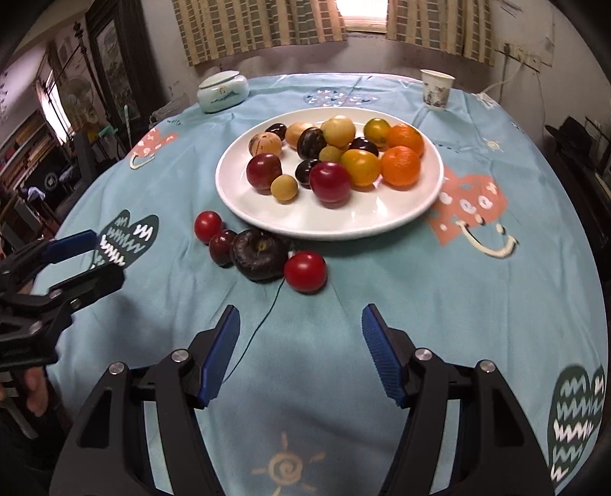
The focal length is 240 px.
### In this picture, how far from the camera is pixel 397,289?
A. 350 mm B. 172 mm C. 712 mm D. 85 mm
B. 172 mm

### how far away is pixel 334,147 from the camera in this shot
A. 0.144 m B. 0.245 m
B. 0.245 m

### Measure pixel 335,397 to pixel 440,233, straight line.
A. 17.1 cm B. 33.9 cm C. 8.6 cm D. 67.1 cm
A. 17.1 cm

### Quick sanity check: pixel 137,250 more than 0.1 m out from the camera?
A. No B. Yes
B. Yes

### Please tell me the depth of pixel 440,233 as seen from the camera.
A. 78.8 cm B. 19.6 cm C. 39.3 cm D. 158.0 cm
B. 19.6 cm

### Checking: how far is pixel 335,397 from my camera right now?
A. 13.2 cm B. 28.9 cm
A. 13.2 cm

